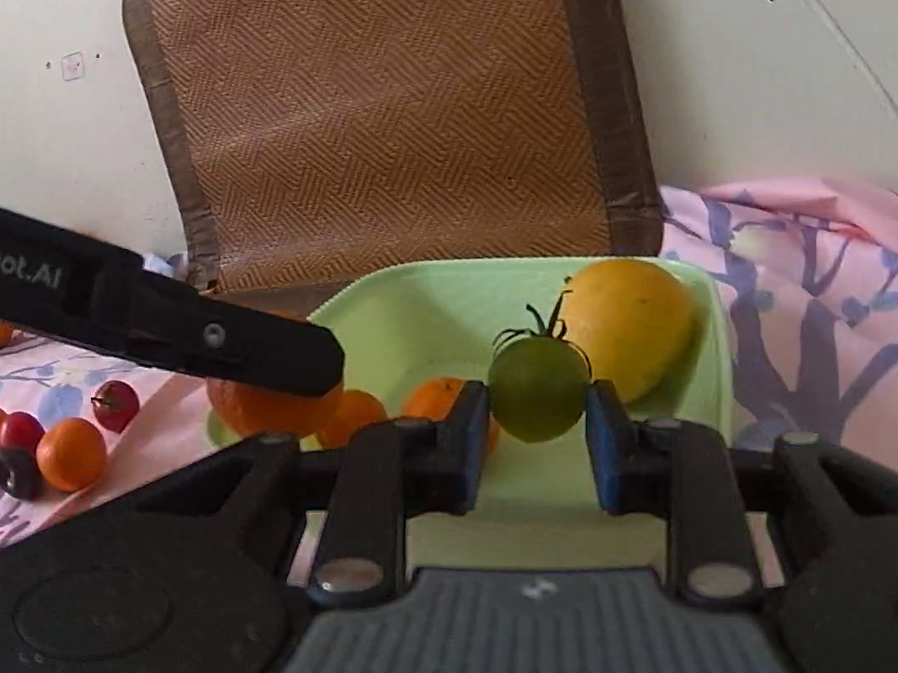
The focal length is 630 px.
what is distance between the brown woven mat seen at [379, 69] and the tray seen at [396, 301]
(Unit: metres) approximately 0.185 m
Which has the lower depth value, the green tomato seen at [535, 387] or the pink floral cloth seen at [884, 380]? the green tomato
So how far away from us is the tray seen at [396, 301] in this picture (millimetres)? approximately 318 mm
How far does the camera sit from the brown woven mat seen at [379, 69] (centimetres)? approximately 41.8 cm
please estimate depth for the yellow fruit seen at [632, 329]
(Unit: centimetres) approximately 23.7 cm
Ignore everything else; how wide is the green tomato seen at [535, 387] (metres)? approximately 0.023 m
